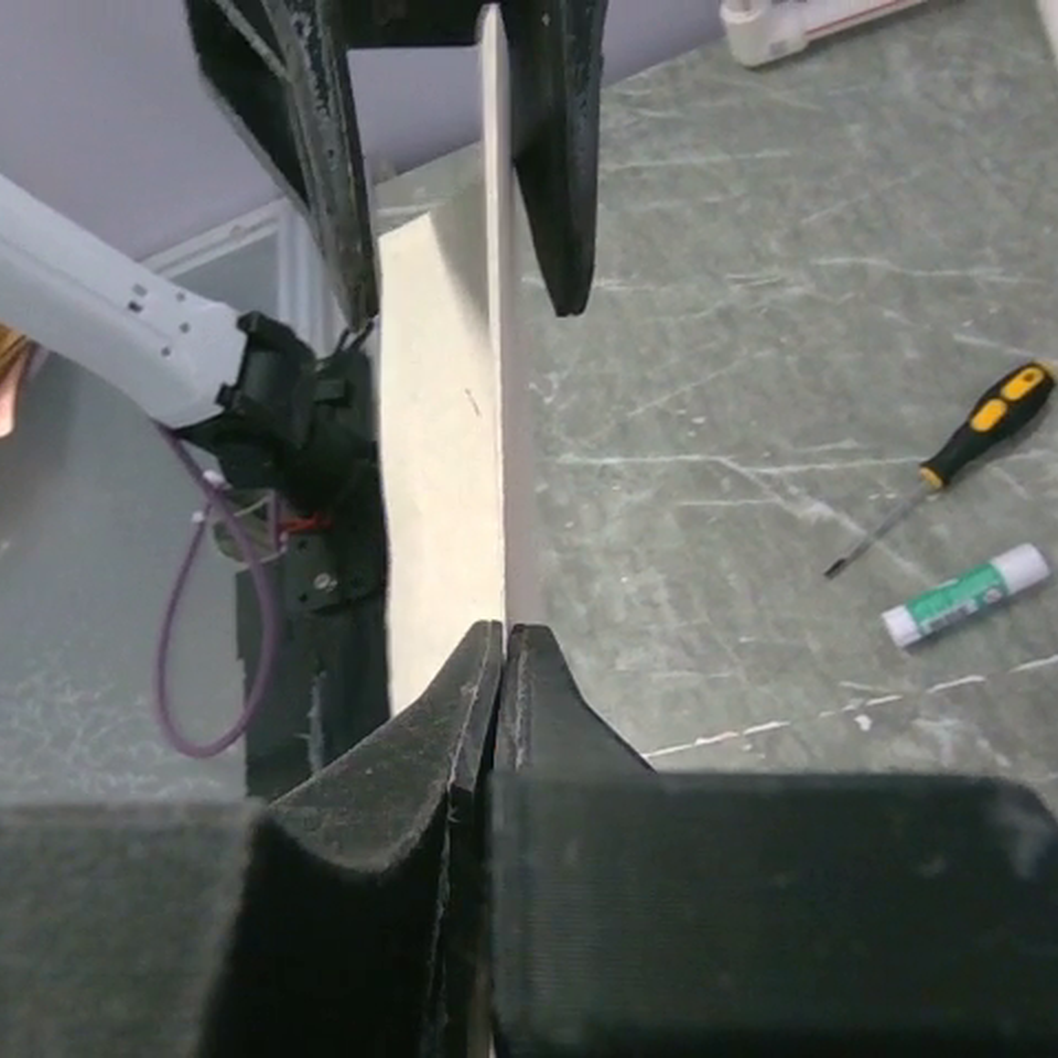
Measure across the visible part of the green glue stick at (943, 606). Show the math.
Physical span ≈ 8.3 cm
Endpoints: (889, 634), (1043, 557)
Apparent span = √((1043 - 889)² + (634 - 557)²) = 172 px
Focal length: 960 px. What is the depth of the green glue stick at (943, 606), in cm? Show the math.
Depth = focal length × physical span / apparent span = 960 × 8.3 / 172 = 46.3 cm
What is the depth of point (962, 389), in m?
0.538
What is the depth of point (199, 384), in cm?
51.9
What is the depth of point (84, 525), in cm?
75.4
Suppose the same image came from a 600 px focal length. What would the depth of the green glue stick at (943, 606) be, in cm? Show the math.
Depth = focal length × physical span / apparent span = 600 × 8.3 / 172 = 29.0 cm
